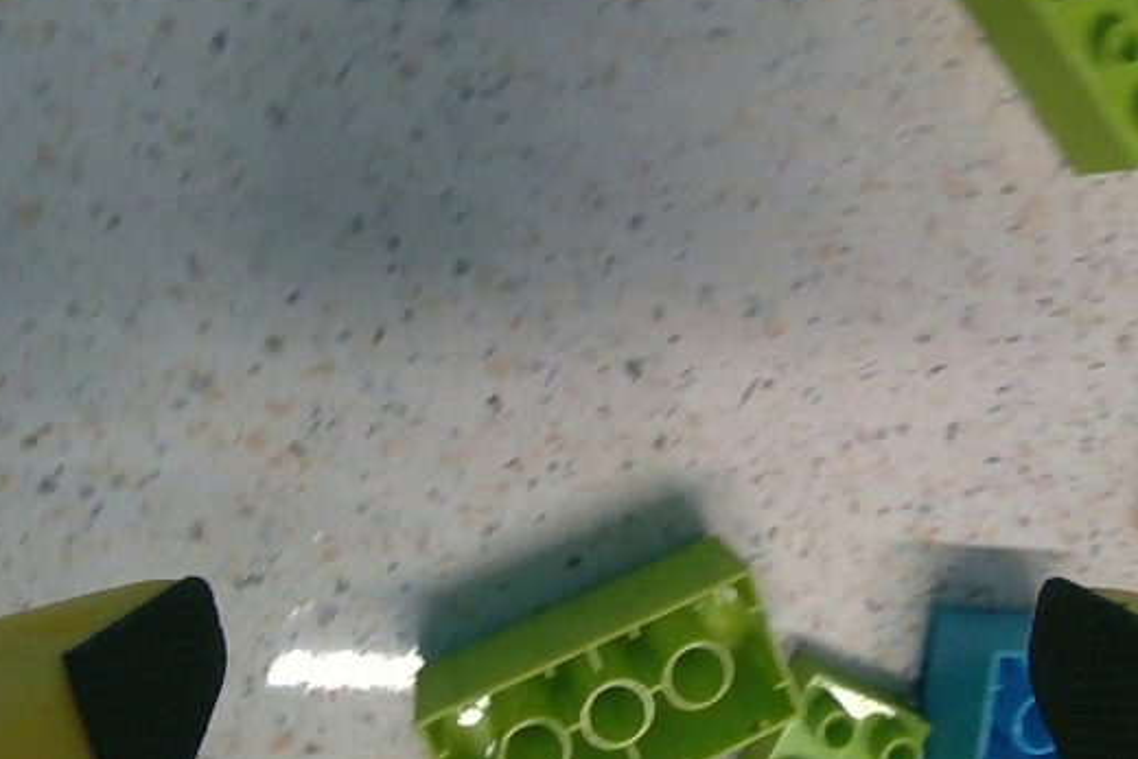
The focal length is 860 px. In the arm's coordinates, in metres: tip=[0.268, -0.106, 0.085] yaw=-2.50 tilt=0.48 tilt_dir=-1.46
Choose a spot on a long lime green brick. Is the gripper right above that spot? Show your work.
Long lime green brick: pixel (559, 720)
Going straight down, the gripper lands at: (530, 471)
Error right in the picture ~ 0.001 m
Error up in the picture ~ -0.040 m
Picture right, in the arm's axes = (cos(yaw), sin(yaw)) = (cos(-2.50), sin(-2.50)) = (-0.801, -0.598)
Picture up, in the arm's axes = (-sin(yaw), cos(yaw)) = (0.598, -0.801)
Move = error right * picture right + error up * picture up = 0.001 * (-0.801, -0.598) + (-0.040) * (0.598, -0.801) = (-0.025, 0.031) m
Goal = tip + move = (0.268, -0.106) + (-0.025, 0.031) = (0.243, -0.075) m
Distance to move = sqrt((-0.025)**2 + 0.031**2) = 0.040 m
Lined up (within 0.02 m)? 0.040 >= 0.02, so no
